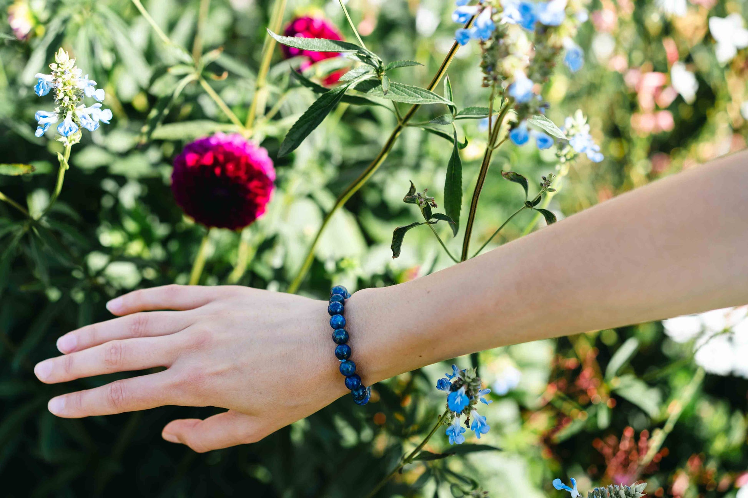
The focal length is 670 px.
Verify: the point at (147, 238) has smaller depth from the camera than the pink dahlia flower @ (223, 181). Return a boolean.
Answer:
false
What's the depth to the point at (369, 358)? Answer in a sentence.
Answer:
The distance from the camera to the point at (369, 358) is 37.1 cm.
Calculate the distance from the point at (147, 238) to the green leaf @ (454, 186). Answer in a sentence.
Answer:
The distance of the point at (147, 238) from the green leaf @ (454, 186) is about 33.7 cm.
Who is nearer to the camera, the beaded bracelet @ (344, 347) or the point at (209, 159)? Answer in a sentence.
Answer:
In this photo, of the beaded bracelet @ (344, 347) and the point at (209, 159), the one closer to the camera is the beaded bracelet @ (344, 347).
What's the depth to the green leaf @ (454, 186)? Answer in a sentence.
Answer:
In this image, the depth of the green leaf @ (454, 186) is roughly 37.0 cm.
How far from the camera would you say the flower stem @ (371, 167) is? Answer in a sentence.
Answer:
The distance from the camera to the flower stem @ (371, 167) is 41.4 cm.
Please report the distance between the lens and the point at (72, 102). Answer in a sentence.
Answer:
Measured from the camera, the point at (72, 102) is 35.7 cm away.
